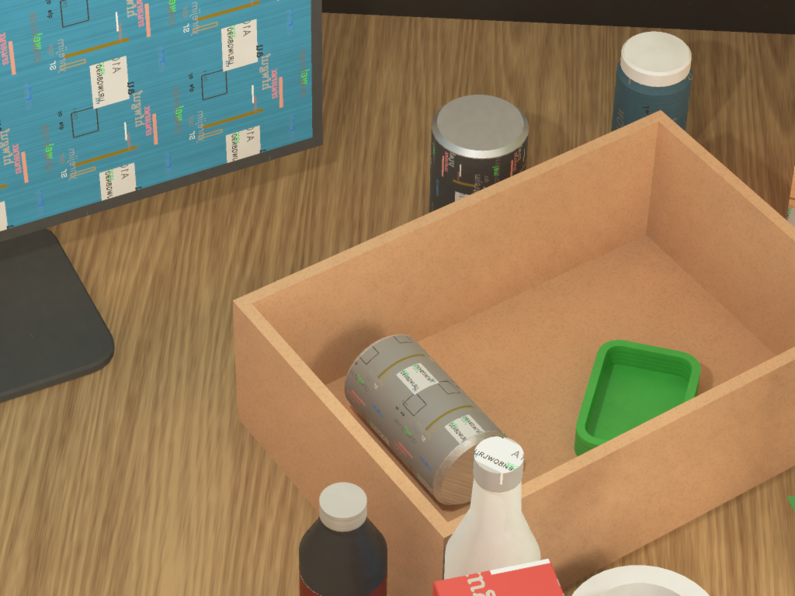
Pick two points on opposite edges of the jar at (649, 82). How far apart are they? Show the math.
Real size ≈ 5.9 cm
Edge pixels: (615, 79), (690, 86)
Size in pixels = √((690 − 615)² + (86 − 79)²) = 75 px
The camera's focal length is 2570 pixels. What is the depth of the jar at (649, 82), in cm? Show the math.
Depth = focal length × real size ÷ size in pixels = 2570 × 5.9 ÷ 75 = 202.2 cm
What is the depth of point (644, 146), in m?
1.96
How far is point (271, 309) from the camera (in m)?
1.81
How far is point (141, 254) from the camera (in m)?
2.01
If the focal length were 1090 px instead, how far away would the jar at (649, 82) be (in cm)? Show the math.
Depth = focal length × real size ÷ size in pixels = 1090 × 5.9 ÷ 75 = 85.7 cm
